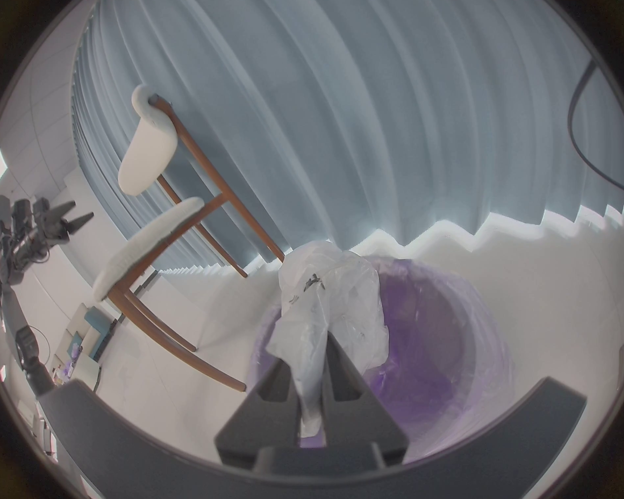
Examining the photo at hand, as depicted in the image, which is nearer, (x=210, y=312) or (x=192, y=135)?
(x=192, y=135)

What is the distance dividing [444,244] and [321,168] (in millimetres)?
421

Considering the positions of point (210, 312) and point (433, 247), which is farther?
point (210, 312)

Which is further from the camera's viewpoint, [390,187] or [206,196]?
[206,196]

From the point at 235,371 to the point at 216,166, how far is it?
0.597 m

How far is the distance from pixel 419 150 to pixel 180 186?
783mm

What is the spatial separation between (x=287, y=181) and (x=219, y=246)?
1.509ft

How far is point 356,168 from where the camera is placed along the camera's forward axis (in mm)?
457

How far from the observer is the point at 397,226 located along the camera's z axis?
44.6 centimetres

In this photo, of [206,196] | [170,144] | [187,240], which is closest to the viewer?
[170,144]

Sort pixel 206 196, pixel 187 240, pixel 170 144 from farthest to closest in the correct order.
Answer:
pixel 187 240 → pixel 206 196 → pixel 170 144

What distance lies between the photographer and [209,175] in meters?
0.415

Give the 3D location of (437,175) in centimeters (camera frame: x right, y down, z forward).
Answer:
(34.4, -20.2, 37.4)

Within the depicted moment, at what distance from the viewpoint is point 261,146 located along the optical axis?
0.447 metres

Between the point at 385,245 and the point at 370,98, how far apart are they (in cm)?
41.5

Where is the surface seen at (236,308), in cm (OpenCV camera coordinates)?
(-31.6, 24.5, 65.3)

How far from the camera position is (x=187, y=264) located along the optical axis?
1346mm

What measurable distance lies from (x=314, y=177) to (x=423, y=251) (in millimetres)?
377

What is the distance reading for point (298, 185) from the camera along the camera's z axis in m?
0.530

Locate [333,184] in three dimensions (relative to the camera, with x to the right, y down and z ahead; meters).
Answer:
(0.059, -0.183, 0.459)

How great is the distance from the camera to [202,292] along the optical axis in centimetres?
94.2

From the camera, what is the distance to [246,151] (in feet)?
1.457

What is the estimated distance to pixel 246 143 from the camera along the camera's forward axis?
17.06 inches
